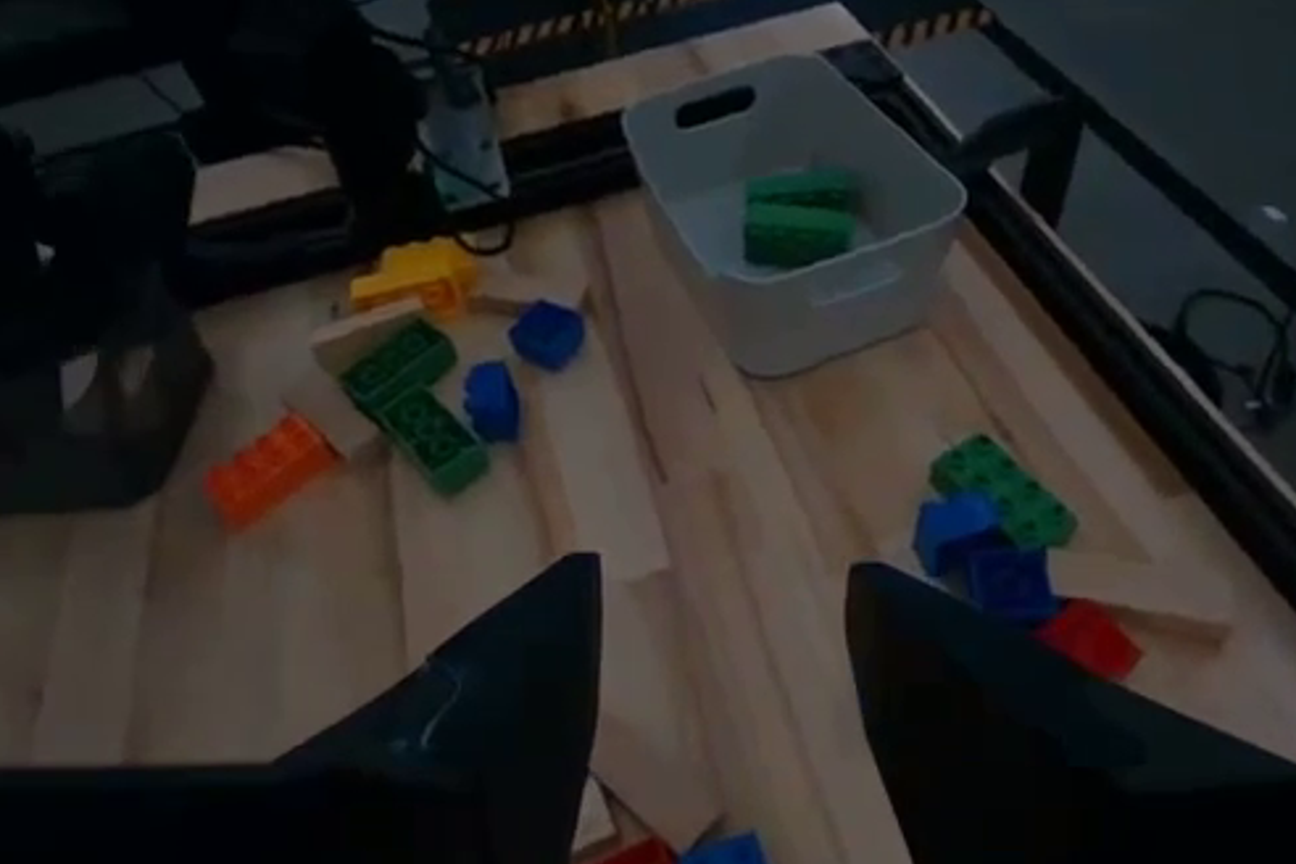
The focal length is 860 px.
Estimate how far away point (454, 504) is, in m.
0.464
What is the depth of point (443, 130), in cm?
63.6
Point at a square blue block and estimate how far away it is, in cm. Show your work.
Position in the image: (1010, 588)
Edge pixels: (968, 586), (1049, 586)
Size in pixels = 1049 − 968 = 81 px
True size ≈ 3.4 cm
Distance from the camera = focal length × true size / size in pixels = 860 × 3.4 / 81 = 36.1 cm
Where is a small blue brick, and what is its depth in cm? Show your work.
Position in the image: (491, 391)
Edge pixels: (492, 362), (492, 441)
Size in pixels = 441 − 362 = 79 px
True size ≈ 4.4 cm
Distance from the camera = focal length × true size / size in pixels = 860 × 4.4 / 79 = 47.9 cm
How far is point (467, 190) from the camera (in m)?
0.604
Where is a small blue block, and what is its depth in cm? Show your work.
Position in the image: (549, 333)
Edge pixels: (526, 311), (572, 358)
Size in pixels = √((572 − 526)² + (358 − 311)²) = 66 px
True size ≈ 4.0 cm
Distance from the camera = focal length × true size / size in pixels = 860 × 4.0 / 66 = 52.1 cm
